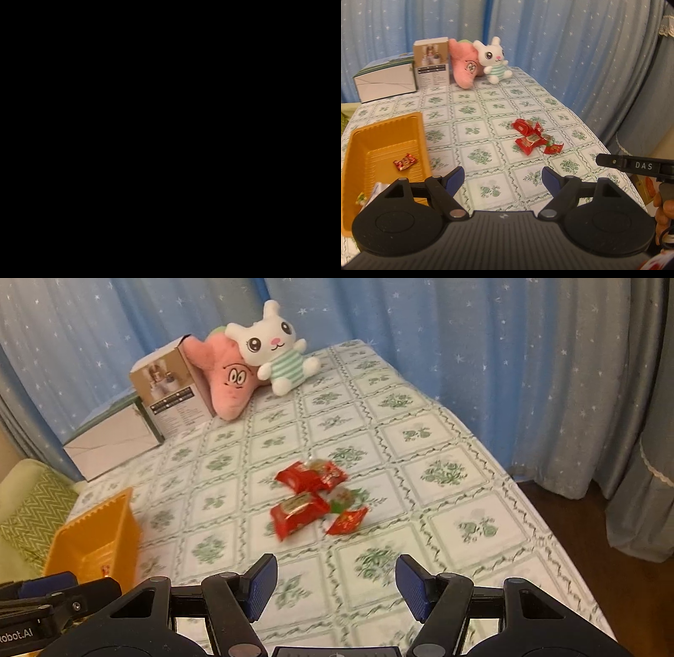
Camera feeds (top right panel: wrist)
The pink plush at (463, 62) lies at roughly 55 centimetres from the camera.
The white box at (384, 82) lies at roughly 44 centimetres from the camera.
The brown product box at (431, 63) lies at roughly 50 centimetres from the camera.
